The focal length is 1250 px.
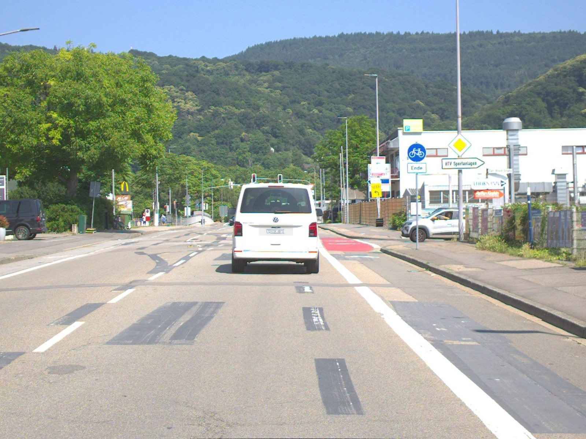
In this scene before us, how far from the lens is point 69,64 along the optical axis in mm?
75868

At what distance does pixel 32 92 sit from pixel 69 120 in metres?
3.47

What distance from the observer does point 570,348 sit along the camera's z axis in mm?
13805

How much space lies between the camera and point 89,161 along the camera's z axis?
7556cm

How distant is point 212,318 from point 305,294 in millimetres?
4294

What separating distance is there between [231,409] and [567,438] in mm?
2532

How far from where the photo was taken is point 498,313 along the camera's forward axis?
59.3 feet

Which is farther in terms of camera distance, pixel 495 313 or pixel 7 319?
pixel 495 313

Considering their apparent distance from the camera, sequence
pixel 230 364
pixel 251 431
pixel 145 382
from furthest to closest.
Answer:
pixel 230 364
pixel 145 382
pixel 251 431

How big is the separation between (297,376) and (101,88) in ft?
207

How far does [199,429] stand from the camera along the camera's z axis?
28.4ft

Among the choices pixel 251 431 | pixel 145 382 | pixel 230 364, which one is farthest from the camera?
pixel 230 364

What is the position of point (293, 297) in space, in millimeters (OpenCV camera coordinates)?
(17, 1238, 19888)

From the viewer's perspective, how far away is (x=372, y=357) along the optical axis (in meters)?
12.8

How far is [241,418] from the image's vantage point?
29.9 feet

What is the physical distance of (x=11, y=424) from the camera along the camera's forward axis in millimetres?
8807

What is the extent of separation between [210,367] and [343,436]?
3.71m

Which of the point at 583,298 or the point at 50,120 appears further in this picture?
the point at 50,120

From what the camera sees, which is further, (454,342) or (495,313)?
(495,313)

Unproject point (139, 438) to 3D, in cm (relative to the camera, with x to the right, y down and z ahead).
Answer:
(-101, 144, 828)

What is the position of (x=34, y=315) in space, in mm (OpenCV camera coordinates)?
(-3548, 1309, 17182)

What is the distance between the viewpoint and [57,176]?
78.3 m

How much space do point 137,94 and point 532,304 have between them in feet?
191
